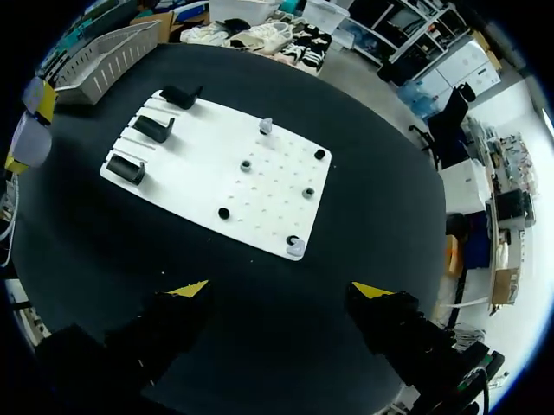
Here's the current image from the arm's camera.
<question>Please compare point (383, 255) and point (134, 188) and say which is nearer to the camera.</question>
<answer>Point (134, 188).</answer>
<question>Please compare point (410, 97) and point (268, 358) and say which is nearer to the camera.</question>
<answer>Point (268, 358).</answer>
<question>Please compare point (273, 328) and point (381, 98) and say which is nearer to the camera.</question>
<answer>Point (273, 328).</answer>
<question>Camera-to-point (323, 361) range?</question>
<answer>20 cm.</answer>
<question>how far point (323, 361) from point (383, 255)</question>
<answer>19 cm.</answer>
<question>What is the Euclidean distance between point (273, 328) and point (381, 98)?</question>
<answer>242 cm.</answer>
